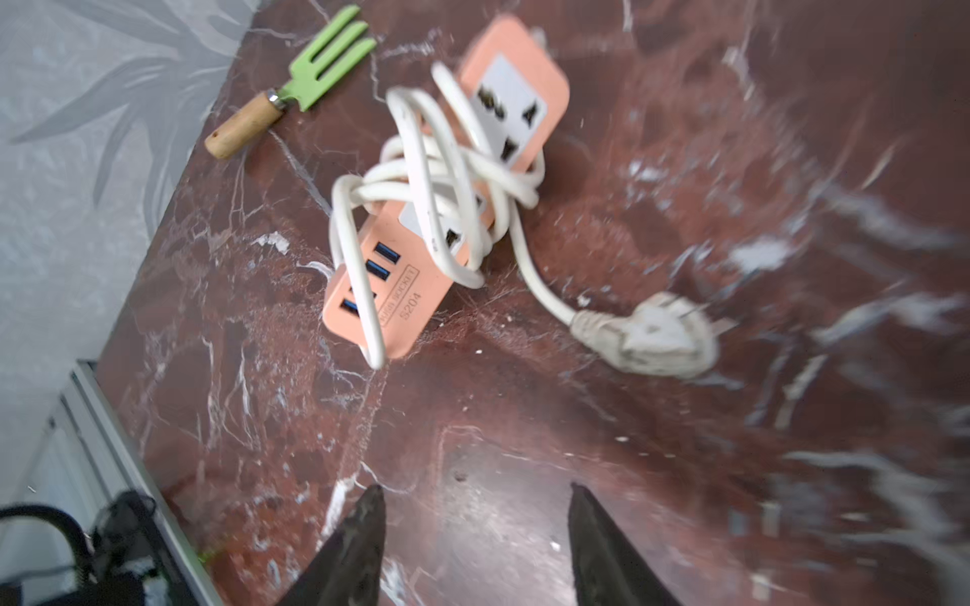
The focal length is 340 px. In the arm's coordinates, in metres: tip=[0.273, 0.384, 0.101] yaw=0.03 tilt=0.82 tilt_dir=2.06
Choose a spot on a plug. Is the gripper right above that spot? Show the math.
Plug: at (651, 336)
Where the gripper would land: (551, 454)
Offset right in the image ~ 0.050 m
Offset up in the image ~ 0.049 m
Image right, in the arm's axes = (cos(yaw), sin(yaw)) = (cos(0.03), sin(0.03)) = (1.000, 0.030)
Image up, in the arm's axes = (-sin(yaw), cos(yaw)) = (-0.030, 1.000)
Move = offset right * image right + offset up * image up = 0.050 * (1.000, 0.030) + 0.049 * (-0.030, 1.000) = (0.049, 0.051) m
Target = tip + move = (0.273, 0.384) + (0.049, 0.051) = (0.322, 0.435) m
Distance to move = sqrt(0.049**2 + 0.051**2) = 0.071 m
Lined up (within 0.02 m)? 0.071 >= 0.02, so no
